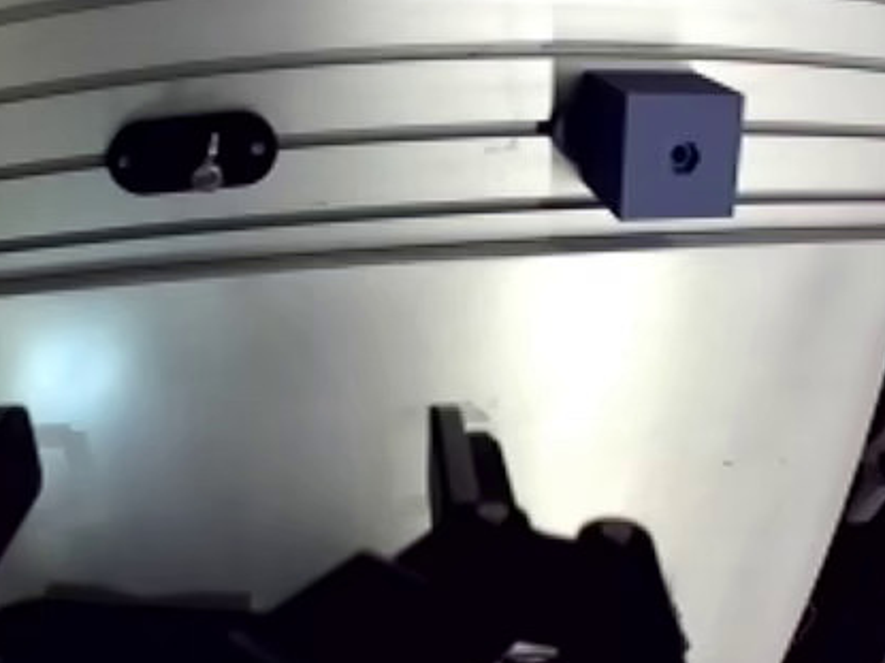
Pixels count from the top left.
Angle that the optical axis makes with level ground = 63 deg
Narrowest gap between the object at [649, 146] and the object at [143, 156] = 169 millimetres
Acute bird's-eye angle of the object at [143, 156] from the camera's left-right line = 0 deg
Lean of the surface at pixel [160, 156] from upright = 85 deg
